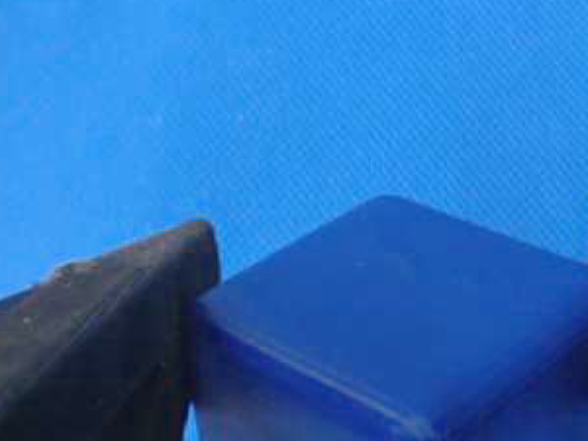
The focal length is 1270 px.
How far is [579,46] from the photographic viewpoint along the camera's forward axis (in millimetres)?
233

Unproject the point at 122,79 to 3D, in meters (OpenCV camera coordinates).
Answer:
(-0.031, -0.026, 0.234)

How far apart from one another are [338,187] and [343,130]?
0.036 ft

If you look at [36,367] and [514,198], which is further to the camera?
[514,198]

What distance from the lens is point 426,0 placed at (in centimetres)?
23.7

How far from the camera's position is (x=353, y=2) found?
0.778 feet

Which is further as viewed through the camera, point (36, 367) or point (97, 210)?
point (97, 210)

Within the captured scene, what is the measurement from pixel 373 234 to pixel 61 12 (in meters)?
0.105

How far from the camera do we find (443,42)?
9.23 inches

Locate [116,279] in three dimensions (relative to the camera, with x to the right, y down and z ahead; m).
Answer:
(-0.018, 0.006, 0.130)

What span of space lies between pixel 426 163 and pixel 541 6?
3.8cm

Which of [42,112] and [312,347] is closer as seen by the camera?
[312,347]

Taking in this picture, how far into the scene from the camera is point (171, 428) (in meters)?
0.141

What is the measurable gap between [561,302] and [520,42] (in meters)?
0.108

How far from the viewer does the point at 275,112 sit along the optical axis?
0.232m

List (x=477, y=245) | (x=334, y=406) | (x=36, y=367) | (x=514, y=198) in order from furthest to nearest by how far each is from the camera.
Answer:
(x=514, y=198)
(x=477, y=245)
(x=334, y=406)
(x=36, y=367)

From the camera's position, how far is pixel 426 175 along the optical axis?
0.228 m

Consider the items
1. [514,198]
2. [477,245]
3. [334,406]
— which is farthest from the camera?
[514,198]

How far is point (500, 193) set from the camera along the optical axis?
8.91 inches

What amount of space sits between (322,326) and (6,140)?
0.111m

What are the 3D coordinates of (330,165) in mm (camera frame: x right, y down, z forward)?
(7, -10, 229)

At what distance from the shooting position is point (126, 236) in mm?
226
